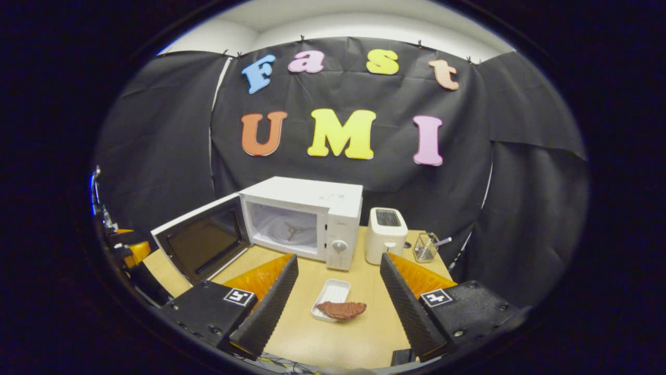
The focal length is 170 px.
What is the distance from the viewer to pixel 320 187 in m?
0.659

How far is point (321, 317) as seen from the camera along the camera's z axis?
29.4 cm

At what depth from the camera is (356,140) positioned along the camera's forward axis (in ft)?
2.773

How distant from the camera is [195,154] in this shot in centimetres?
76.3

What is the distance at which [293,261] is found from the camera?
0.432 feet

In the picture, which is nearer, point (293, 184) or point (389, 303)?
point (389, 303)

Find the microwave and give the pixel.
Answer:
(304, 221)

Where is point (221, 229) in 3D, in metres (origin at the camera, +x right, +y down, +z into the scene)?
(-0.366, 0.139, 0.438)

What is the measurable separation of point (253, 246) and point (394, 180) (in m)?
0.763

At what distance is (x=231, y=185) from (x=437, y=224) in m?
1.402

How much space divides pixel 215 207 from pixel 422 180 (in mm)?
932

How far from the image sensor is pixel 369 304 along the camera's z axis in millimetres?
357

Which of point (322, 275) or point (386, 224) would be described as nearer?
point (322, 275)

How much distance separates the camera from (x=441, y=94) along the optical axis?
65.6 cm

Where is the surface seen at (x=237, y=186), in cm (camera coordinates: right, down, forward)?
(-68.2, -3.8, 102.1)

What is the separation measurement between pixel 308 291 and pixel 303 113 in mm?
953

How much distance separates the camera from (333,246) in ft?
1.490
